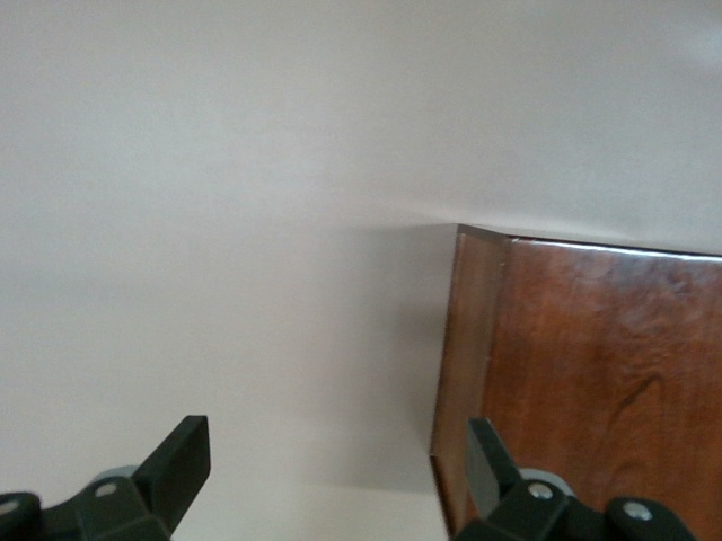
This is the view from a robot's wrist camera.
camera depth of the box at <587, 383> (millimetres): 402
the spot at pixel <200, 404> distance from lens (millimetres): 639
front-most of the spot at pixel <553, 467>, the spot at pixel <355, 42>: spot at pixel <553, 467>
camera depth of the spot at pixel <60, 301> (millimetres): 617
